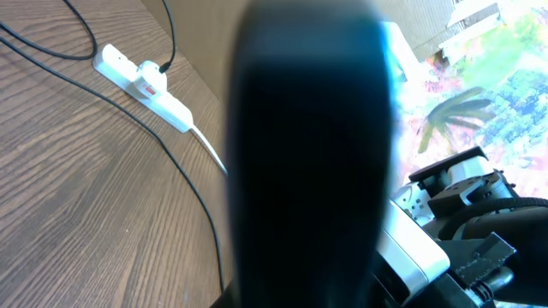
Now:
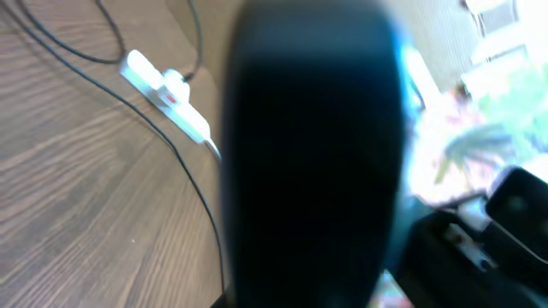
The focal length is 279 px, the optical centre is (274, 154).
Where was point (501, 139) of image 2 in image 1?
[480, 101]
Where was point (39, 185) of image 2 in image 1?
[27, 185]
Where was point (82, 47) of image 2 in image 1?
[52, 45]
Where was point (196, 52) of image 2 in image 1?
[171, 40]
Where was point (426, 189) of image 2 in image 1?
[412, 157]
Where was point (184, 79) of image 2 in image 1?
[161, 70]
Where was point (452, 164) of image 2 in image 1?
[435, 130]
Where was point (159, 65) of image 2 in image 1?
[135, 57]
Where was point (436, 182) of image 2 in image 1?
[421, 149]
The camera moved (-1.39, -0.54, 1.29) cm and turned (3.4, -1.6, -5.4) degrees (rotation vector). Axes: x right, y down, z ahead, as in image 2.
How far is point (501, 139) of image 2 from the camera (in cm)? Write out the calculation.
Match in image 1: (480, 101)
Lens distortion: small
Without the rotation = (480, 101) rotated by (-3.4, 1.6, 5.4) degrees = (494, 137)
Shift in x = 494 − 501 = -7 px, too small to triangulate
Estimated depth ≈ 95.4 cm
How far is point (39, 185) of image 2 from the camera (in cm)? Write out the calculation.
Match in image 1: (27, 185)
Lens distortion: small
Without the rotation = (27, 185) rotated by (-3.4, 1.6, 5.4) degrees = (37, 178)
Shift in y = 178 − 185 = -7 px, too small to triangulate
Estimated depth ≈ 25.8 cm
